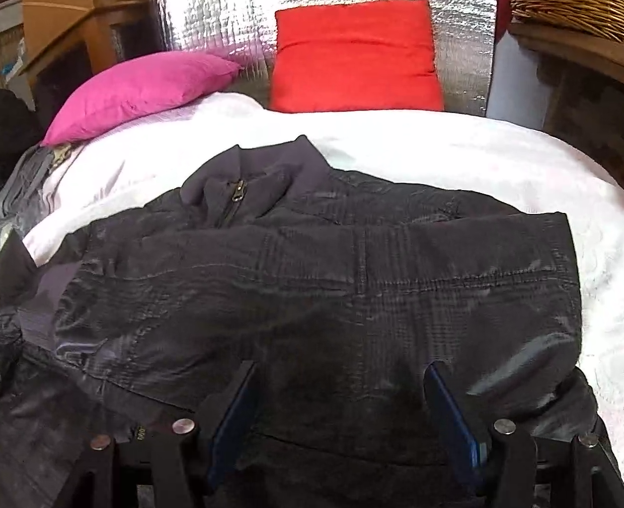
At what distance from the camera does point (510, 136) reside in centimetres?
41.5

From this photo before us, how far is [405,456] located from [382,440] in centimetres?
1.3

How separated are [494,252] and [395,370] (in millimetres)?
95

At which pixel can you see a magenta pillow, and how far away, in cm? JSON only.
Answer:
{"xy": [135, 92], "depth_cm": 41.9}

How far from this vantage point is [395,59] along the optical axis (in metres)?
0.57

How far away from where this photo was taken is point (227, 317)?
16.1 centimetres

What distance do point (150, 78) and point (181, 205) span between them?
335 millimetres

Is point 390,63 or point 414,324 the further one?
point 390,63

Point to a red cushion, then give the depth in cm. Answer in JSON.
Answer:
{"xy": [354, 57], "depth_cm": 58.6}

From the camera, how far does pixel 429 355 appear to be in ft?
0.44

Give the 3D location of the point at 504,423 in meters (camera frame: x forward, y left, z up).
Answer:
(0.063, -0.053, -0.046)

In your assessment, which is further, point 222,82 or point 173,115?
point 222,82

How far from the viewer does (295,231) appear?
217 millimetres

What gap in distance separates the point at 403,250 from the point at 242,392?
0.430ft

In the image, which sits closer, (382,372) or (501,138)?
(382,372)

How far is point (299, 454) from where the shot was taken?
111 mm

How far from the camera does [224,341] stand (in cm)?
15.1

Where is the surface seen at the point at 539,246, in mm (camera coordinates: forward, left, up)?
(151, -140, 8)

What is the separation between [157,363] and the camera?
139 mm

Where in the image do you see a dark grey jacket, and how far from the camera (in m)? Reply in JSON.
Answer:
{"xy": [314, 292], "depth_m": 0.171}
